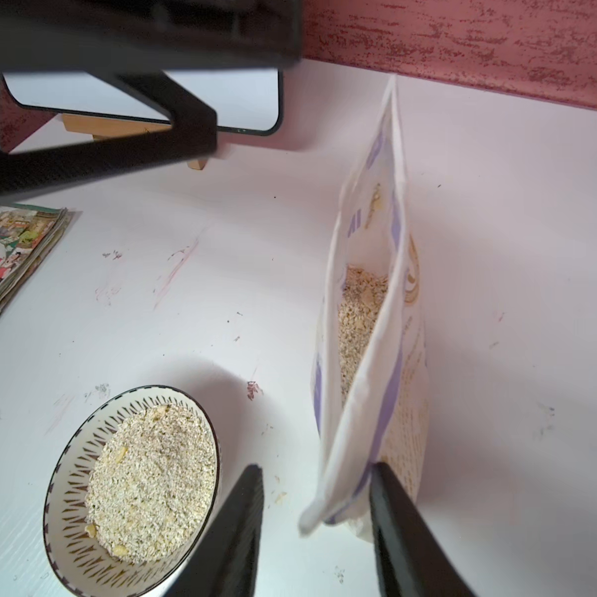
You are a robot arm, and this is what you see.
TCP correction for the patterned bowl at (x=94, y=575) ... left: 131 millimetres, then down: 142 millimetres
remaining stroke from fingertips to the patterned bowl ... 45 millimetres
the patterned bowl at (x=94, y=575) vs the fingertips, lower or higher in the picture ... lower
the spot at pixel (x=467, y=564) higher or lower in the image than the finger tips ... lower
